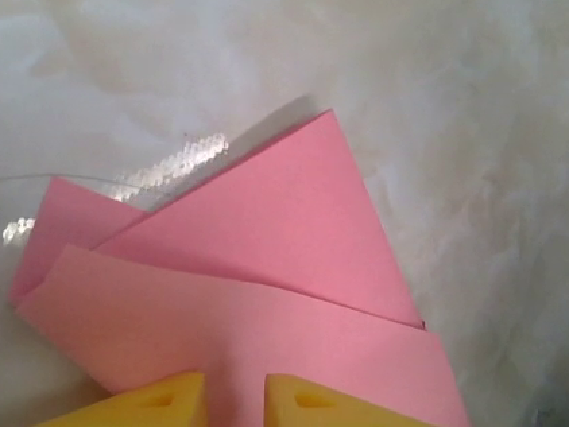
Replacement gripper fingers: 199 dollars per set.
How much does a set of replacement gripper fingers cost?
A set costs 199 dollars.

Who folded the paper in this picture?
I can't tell from the photo who folded it.

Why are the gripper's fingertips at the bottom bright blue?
The fingertips at the bottom are actually yellow, not blue.

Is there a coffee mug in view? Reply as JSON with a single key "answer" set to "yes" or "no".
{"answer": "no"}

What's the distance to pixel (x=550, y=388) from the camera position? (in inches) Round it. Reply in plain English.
Relative to the camera, pixel (x=550, y=388) sits at a depth of 7 inches.

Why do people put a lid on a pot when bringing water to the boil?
A lid traps heat and steam, so the water boils sooner.

